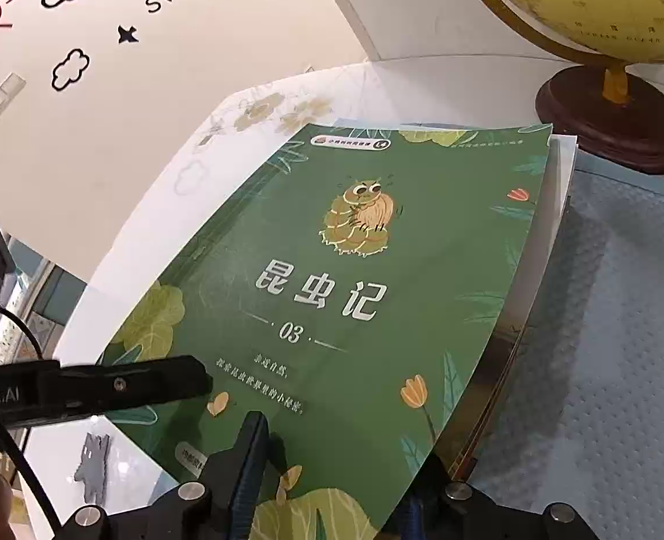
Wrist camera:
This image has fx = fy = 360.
distance to the surface at (272, 66) minus distance to the surface at (421, 234) (cm) = 141.4
camera-to-surface at (177, 455) distance (cm) = 11.4
lens-to-surface at (505, 445) distance (cm) = 12.2
estimated depth of the surface at (570, 388) (cm) = 12.1
Euclidean distance the surface at (421, 234) to the surface at (505, 445) (cm) = 9.3
